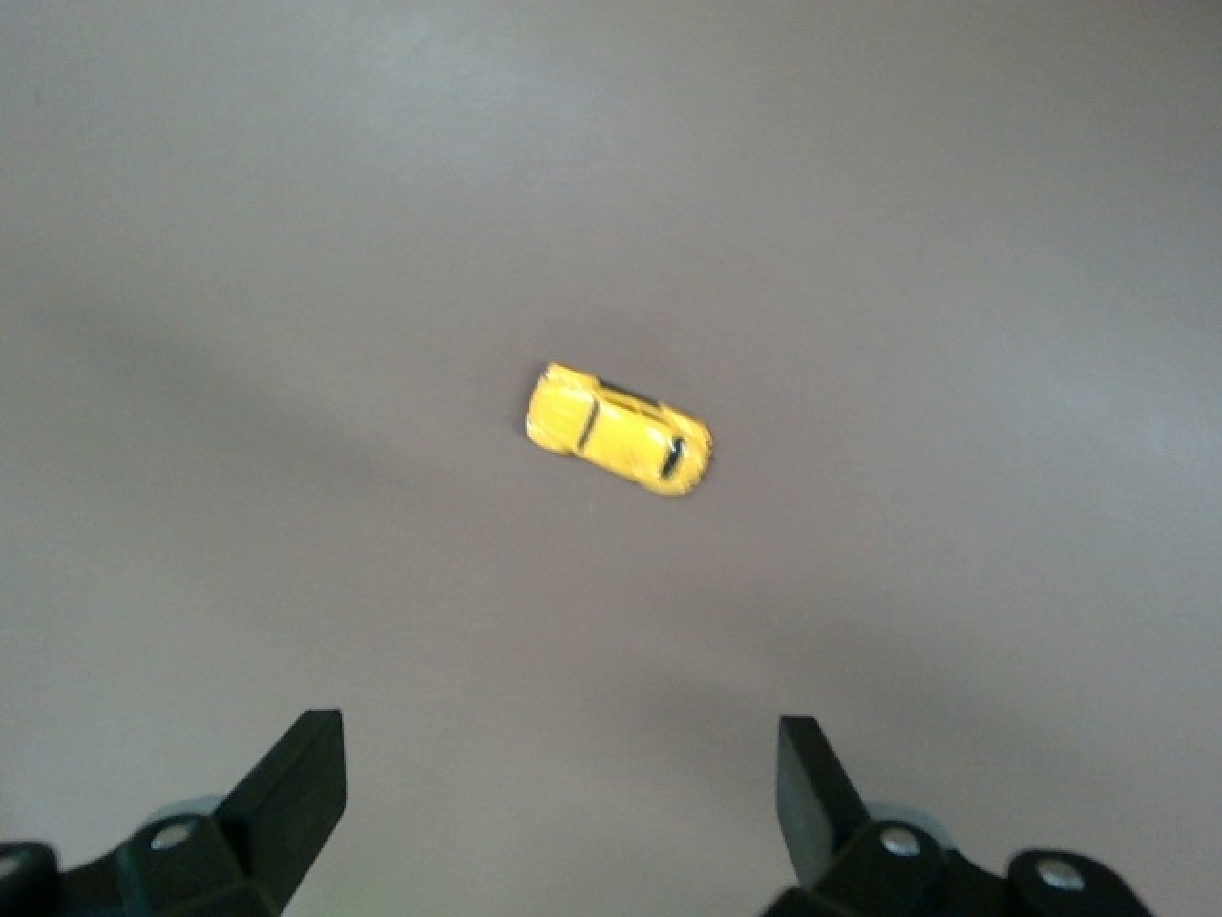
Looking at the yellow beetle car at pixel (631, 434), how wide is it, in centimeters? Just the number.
4.5
